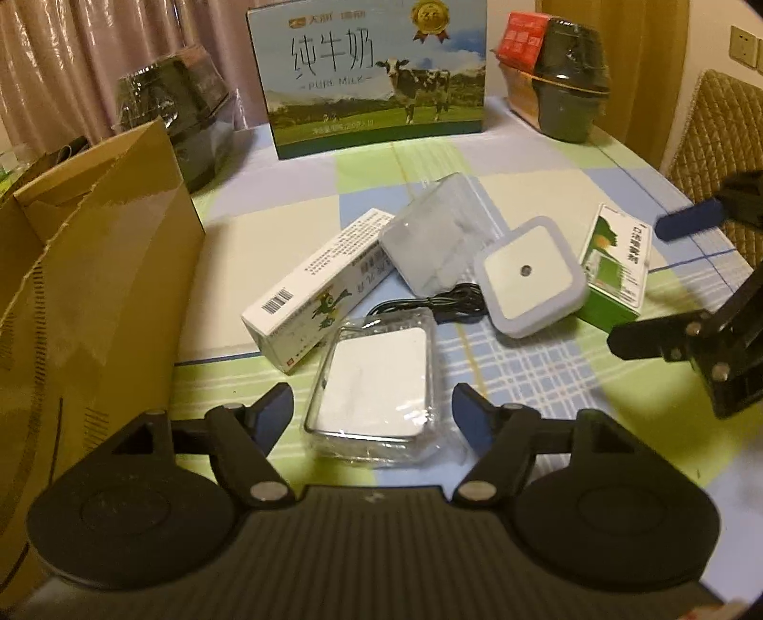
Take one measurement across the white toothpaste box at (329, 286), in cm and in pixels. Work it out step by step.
Actual size ≈ 4.4 cm
Opposite edges: (305, 261), (351, 309)
Size in pixels = √((351 - 305)² + (309 - 261)²) = 66 px
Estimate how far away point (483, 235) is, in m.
0.270
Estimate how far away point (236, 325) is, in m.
0.243
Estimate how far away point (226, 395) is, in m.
0.206
